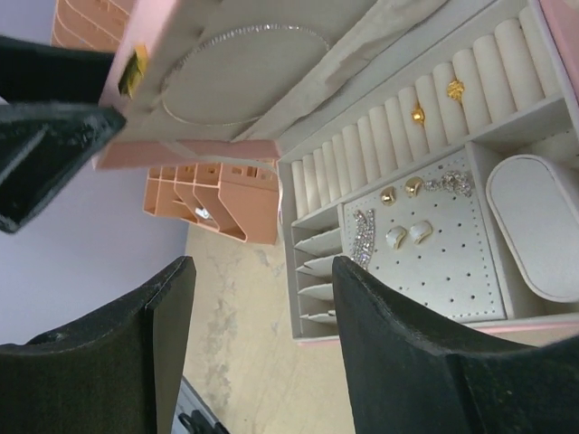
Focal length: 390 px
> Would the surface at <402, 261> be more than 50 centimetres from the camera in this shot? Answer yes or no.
No
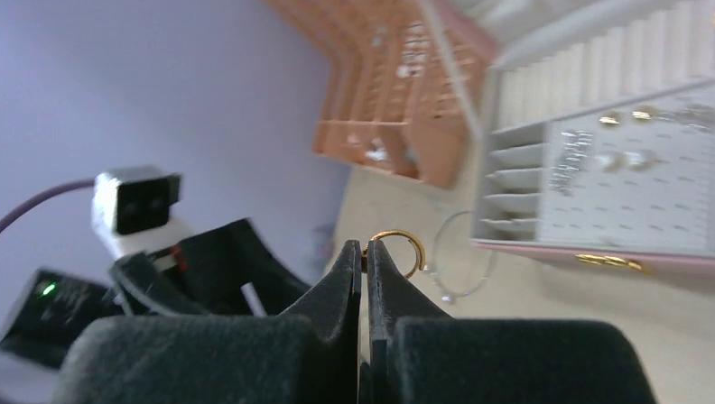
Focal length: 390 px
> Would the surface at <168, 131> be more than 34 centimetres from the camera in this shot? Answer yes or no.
Yes
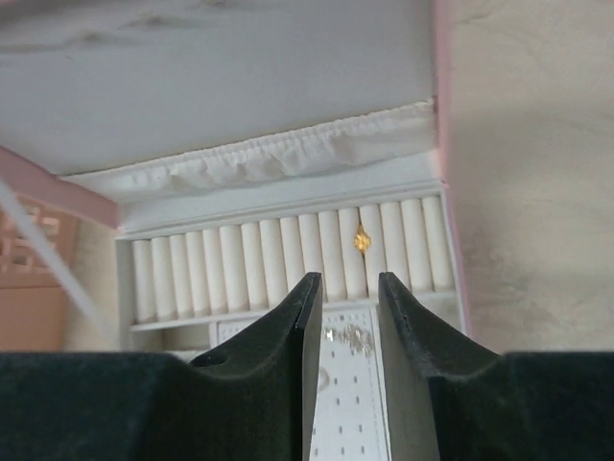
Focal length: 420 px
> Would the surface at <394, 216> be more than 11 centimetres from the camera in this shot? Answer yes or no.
Yes
